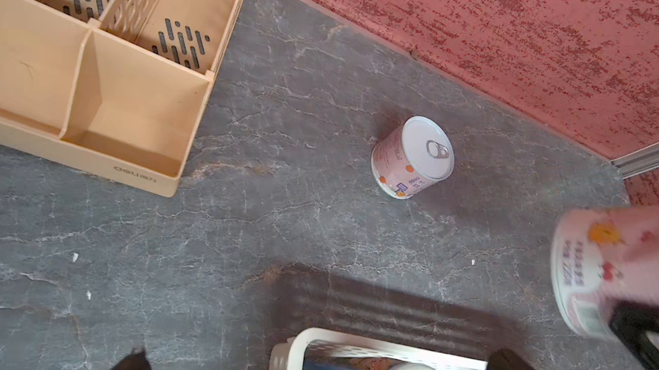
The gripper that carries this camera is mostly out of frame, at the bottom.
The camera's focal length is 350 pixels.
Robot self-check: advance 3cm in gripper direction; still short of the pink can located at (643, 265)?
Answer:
Yes
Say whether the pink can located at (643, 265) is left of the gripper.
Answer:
No
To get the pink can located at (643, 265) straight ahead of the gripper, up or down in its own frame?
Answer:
Down
